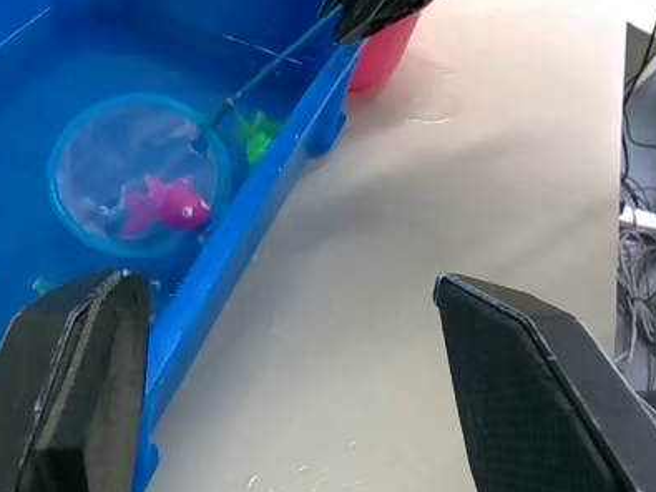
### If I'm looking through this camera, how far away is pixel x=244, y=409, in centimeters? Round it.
27 centimeters, roughly.

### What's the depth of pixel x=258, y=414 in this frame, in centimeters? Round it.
That's 27 centimeters.

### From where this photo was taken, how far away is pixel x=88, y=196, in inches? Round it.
I'd say 11 inches.

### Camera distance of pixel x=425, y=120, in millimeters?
The depth is 434 millimeters.

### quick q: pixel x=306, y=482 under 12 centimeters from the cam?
No.

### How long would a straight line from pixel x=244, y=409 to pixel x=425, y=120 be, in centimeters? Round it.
About 25 centimeters, straight-line.

